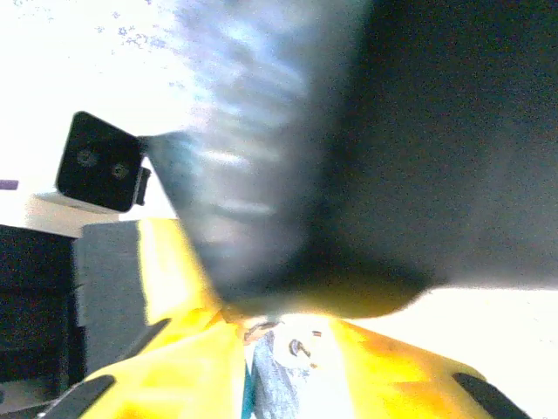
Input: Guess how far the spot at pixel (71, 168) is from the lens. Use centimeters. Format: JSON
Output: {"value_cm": 15.0}
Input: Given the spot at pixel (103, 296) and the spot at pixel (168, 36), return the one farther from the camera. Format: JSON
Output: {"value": "spot at pixel (168, 36)"}
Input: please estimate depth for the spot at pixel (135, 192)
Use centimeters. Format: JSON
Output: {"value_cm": 18.3}
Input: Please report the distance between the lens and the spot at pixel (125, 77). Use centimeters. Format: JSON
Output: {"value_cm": 53.4}
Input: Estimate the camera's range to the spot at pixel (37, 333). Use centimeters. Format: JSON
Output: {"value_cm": 11.9}
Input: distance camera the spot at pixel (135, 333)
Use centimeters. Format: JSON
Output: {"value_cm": 10.1}
